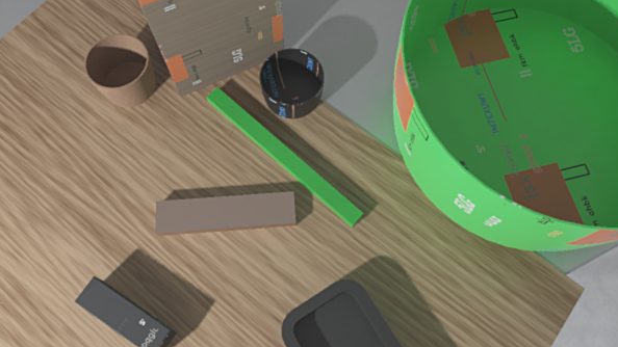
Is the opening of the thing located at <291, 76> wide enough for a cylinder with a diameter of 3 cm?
yep
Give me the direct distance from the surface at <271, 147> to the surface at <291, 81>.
about 6 cm
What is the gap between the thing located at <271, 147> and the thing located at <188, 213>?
about 1 cm
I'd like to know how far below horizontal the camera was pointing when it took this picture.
about 71°
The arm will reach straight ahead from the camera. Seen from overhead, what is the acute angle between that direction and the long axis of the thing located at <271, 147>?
about 48°
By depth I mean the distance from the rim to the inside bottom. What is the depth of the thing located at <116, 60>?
about 4 cm
